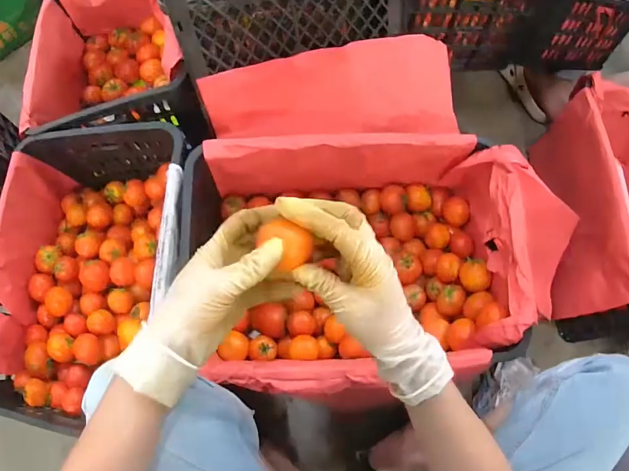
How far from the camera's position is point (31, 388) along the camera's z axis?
522mm

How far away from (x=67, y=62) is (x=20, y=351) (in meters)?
0.631

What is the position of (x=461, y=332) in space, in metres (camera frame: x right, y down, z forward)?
(0.228, 0.144, 0.582)

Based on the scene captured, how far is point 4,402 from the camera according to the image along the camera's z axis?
0.511 meters

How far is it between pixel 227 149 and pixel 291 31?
208 millimetres

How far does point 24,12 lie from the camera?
2.998 ft

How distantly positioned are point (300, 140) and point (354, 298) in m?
0.345

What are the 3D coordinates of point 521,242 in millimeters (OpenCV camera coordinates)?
(302, 8, 537)

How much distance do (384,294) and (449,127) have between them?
0.438 m

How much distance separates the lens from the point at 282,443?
2.384 ft

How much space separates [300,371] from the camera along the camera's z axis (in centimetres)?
48.7

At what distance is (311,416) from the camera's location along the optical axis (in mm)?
705

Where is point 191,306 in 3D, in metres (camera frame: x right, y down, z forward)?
(-0.086, 0.050, 0.276)

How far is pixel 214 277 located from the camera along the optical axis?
0.939 feet

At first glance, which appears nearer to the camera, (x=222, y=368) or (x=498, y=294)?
(x=222, y=368)

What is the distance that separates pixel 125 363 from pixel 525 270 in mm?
518

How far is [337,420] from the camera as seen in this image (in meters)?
0.695

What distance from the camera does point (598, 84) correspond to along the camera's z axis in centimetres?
62.8

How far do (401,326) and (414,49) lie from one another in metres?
0.475
